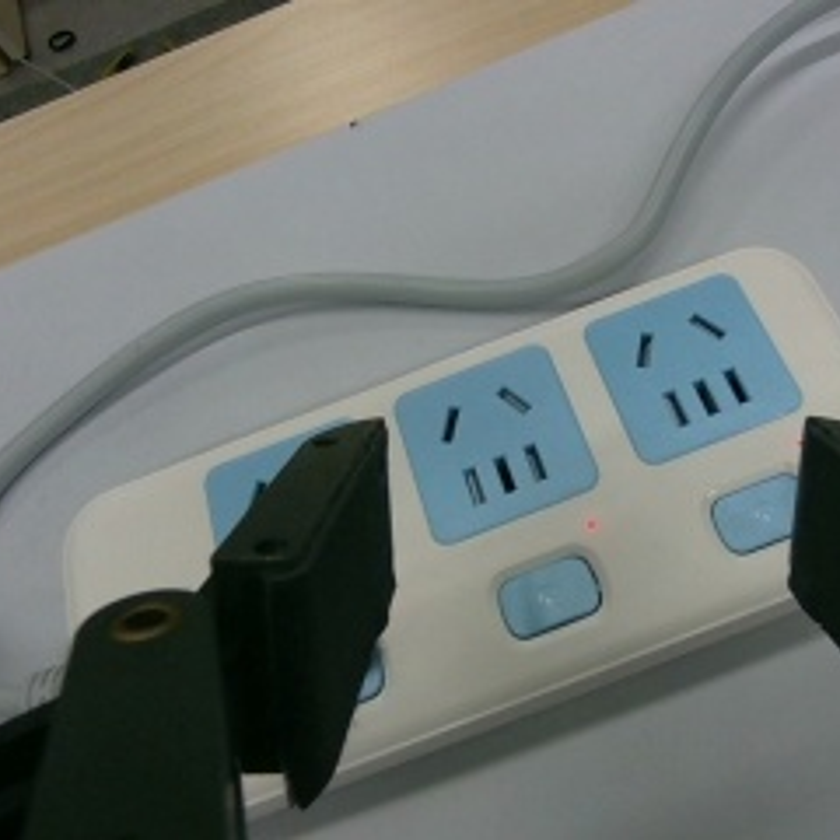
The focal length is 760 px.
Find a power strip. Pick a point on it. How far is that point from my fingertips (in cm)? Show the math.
Where the fingertips would meet: pixel (596, 471), depth ≈ 11.4 cm
Power strip: pixel (596, 439), depth ≈ 14.8 cm
Forward = object depth − fingertip depth = 14.8 − 11.4 = 3.4 cm
Right of the fingertips ≈ 0.3 cm
Down from the fingertips ≈ -0.4 cm
Straight-line distance = √(forward² + right² + down²) = √(3.4² + 0.3² + (-0.4)²) = 3.4 cm
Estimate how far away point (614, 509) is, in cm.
14.2
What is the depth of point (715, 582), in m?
0.135
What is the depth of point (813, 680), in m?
0.154
